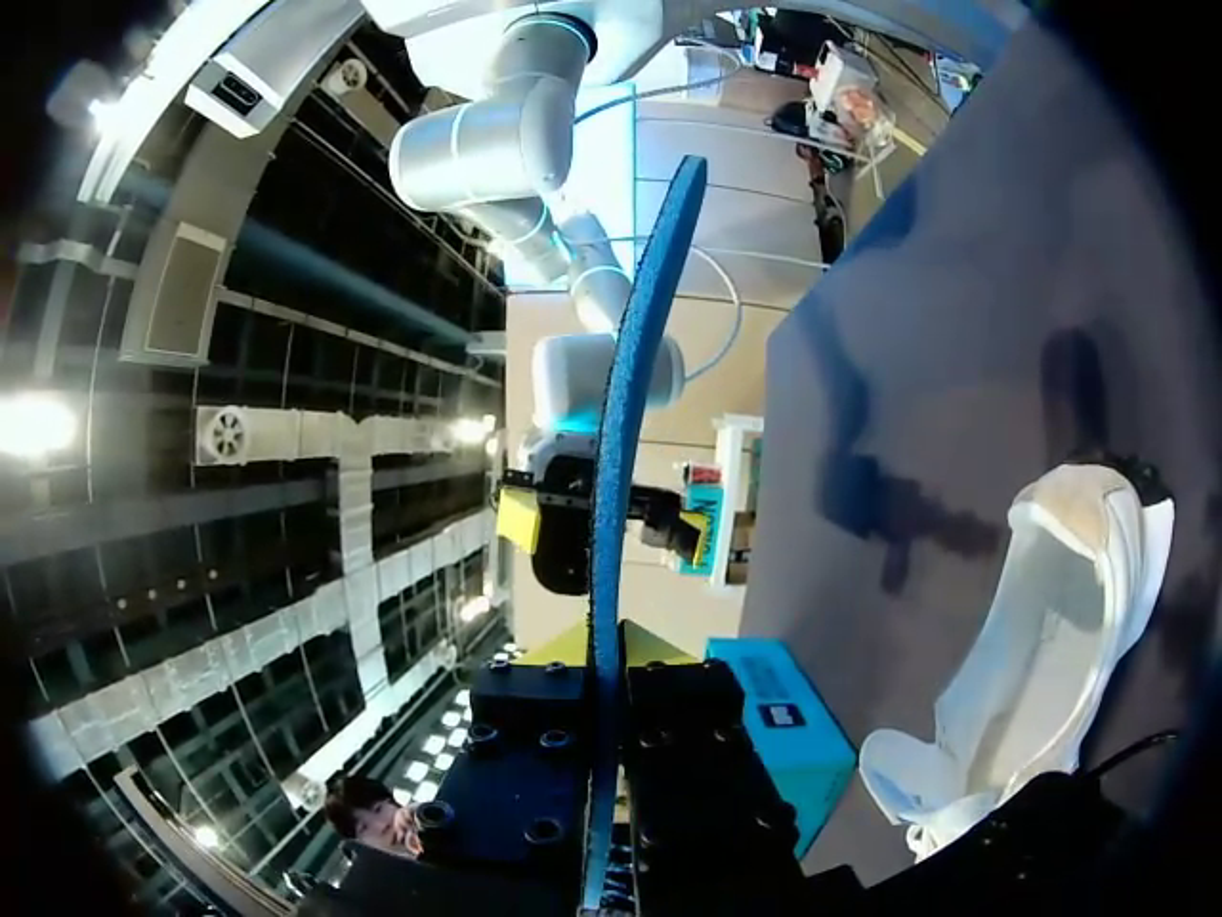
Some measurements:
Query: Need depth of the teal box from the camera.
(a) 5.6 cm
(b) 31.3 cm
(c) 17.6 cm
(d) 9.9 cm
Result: (b) 31.3 cm
